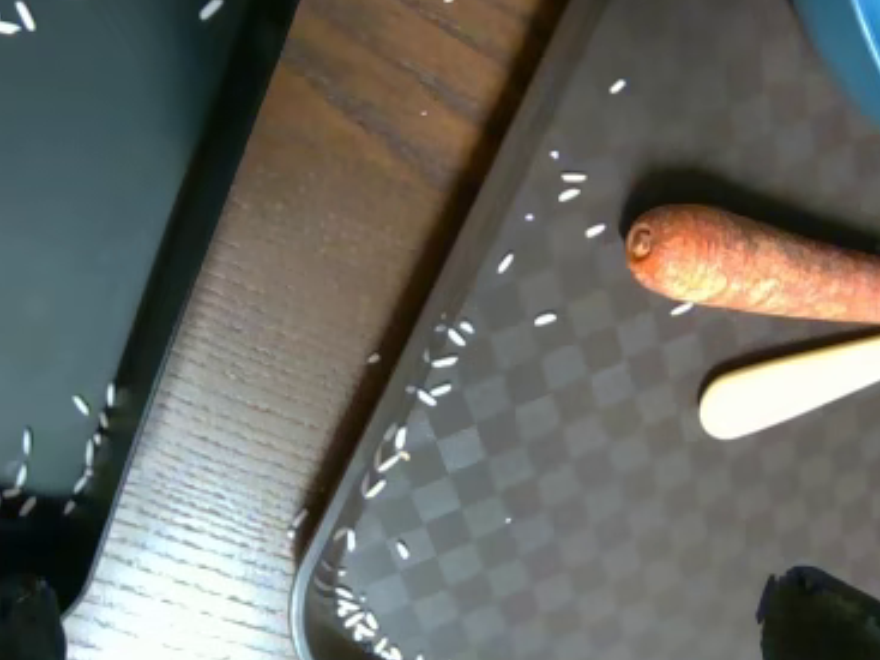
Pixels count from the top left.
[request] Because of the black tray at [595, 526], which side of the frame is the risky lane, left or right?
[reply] Right.
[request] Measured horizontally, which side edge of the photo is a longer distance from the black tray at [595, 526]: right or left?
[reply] Left.
